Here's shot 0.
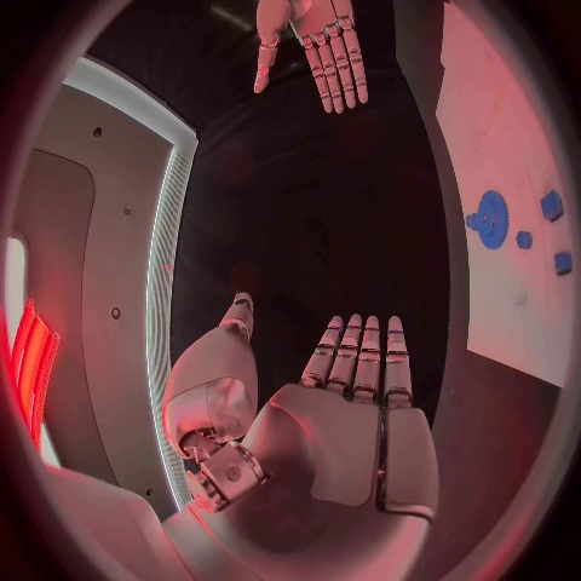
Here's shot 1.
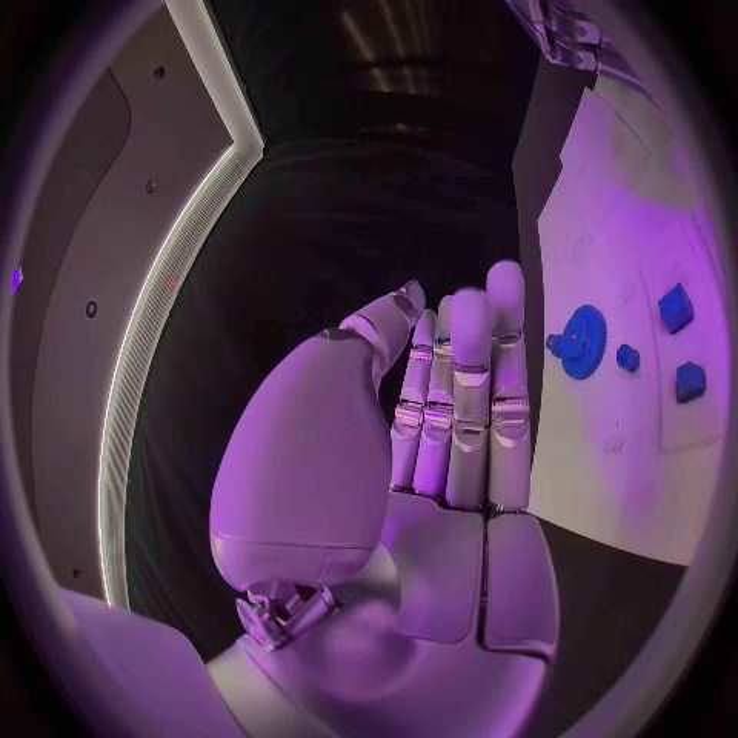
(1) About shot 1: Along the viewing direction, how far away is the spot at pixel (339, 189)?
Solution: 95.2 centimeters
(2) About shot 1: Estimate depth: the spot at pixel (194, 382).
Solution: 80.2 centimeters
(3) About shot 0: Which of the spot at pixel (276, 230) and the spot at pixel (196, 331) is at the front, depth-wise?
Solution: the spot at pixel (276, 230)
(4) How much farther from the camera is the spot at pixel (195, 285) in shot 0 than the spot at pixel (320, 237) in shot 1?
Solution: 18.4 centimeters
